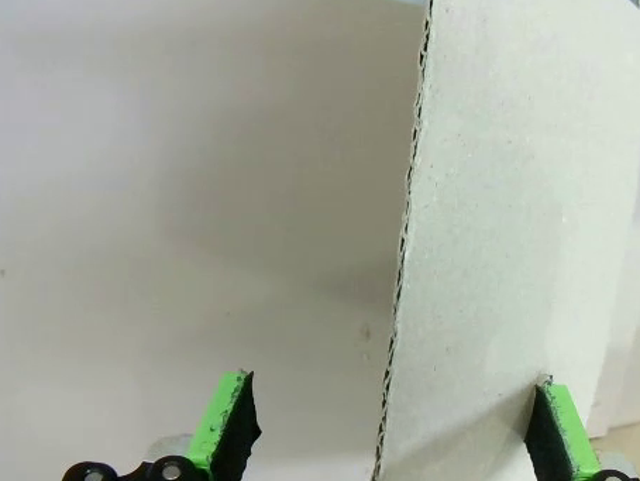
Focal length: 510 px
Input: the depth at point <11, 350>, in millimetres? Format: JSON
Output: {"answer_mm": 233}
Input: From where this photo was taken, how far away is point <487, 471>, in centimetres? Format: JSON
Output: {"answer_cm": 14.1}
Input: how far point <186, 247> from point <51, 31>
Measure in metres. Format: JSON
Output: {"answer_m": 0.127}
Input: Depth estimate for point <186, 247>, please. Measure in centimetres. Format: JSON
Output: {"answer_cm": 24.4}
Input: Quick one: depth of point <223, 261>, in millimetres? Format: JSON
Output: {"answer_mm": 249}
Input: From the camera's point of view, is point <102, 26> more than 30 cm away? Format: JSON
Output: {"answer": false}
